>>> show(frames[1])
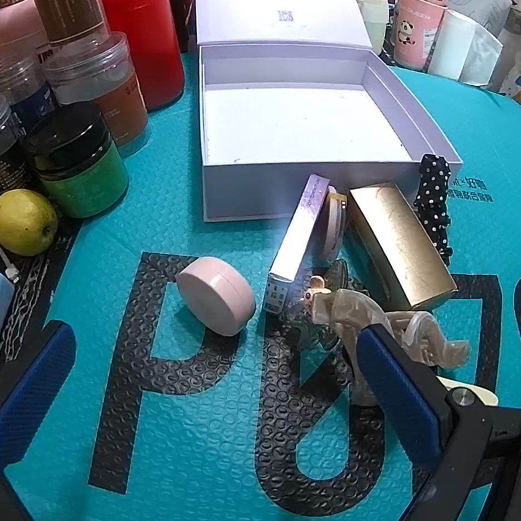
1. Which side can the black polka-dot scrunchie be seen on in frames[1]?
right
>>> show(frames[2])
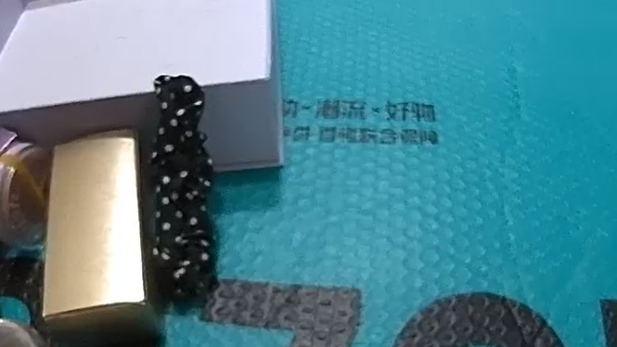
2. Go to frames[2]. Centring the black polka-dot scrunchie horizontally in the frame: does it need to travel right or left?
right
